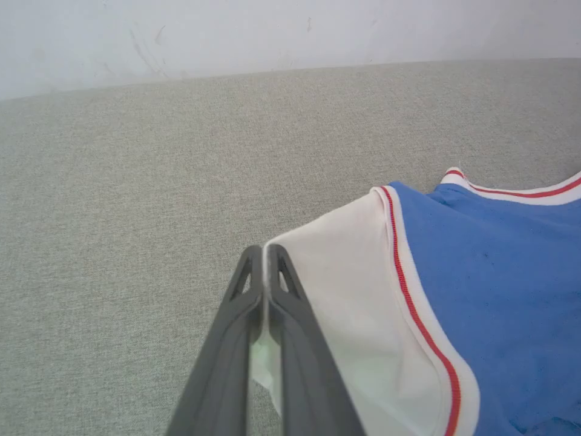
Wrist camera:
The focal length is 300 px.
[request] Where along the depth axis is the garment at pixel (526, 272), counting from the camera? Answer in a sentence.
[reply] In this image, the depth of the garment at pixel (526, 272) is roughly 0.192 m.
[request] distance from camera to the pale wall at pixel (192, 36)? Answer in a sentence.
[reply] The distance from the camera to the pale wall at pixel (192, 36) is 0.451 m.
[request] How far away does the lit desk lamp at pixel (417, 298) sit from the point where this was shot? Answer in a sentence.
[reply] I don't see the lit desk lamp anywhere in the frame.
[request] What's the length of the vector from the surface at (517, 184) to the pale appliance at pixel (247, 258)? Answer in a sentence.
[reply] I can't spot any pale appliance.
